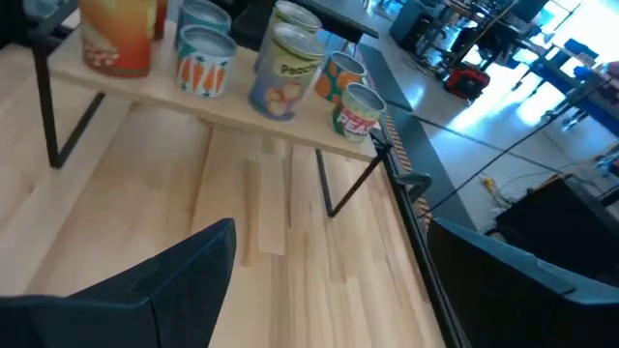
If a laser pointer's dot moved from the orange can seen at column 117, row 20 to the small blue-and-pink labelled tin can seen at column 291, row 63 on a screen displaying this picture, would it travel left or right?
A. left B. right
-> B
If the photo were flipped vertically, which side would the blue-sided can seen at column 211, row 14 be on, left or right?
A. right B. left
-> B
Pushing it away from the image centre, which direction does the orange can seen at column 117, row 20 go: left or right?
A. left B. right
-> A
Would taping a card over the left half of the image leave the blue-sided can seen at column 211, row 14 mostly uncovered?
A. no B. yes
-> A
